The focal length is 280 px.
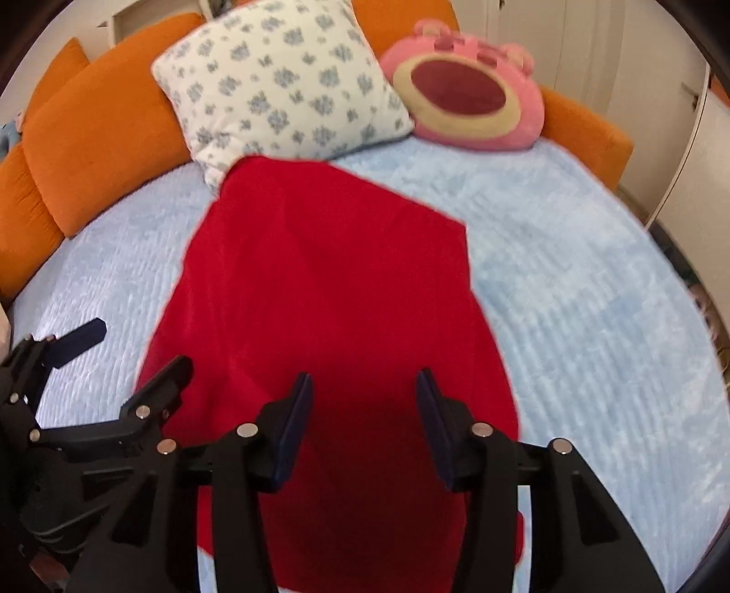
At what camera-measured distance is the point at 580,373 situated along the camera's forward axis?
0.188 metres

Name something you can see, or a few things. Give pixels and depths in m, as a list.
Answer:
- red garment (328, 283): 0.160 m

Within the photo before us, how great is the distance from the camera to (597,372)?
184 millimetres

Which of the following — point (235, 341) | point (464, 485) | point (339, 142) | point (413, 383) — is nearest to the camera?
point (464, 485)

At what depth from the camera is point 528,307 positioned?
0.749 feet

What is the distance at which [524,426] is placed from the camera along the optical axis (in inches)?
6.87

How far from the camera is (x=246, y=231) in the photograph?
7.44 inches

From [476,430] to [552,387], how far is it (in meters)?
0.173

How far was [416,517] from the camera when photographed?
98 mm

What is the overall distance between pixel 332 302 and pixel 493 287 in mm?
169

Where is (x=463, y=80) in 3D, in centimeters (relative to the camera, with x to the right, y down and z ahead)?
(16.5, -37.8, 33.9)

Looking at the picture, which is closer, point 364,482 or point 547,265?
point 364,482

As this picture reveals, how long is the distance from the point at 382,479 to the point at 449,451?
0.195 ft

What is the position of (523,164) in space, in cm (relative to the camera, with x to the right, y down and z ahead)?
(26.7, -23.5, 37.7)

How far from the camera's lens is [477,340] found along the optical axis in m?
0.149

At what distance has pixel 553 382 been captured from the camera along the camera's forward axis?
190mm

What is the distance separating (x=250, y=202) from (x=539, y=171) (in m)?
0.435

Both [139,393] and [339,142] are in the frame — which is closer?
[139,393]
